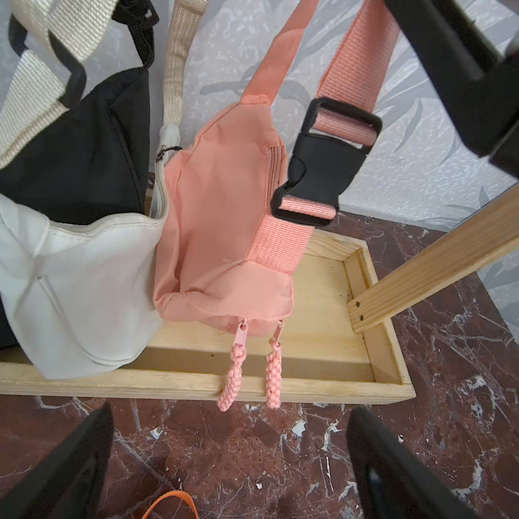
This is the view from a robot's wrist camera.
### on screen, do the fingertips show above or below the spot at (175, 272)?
below

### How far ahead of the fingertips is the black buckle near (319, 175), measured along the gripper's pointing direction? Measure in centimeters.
10.1 centimeters

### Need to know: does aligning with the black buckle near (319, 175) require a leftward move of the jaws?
no

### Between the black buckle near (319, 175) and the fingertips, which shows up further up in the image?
the black buckle near (319, 175)

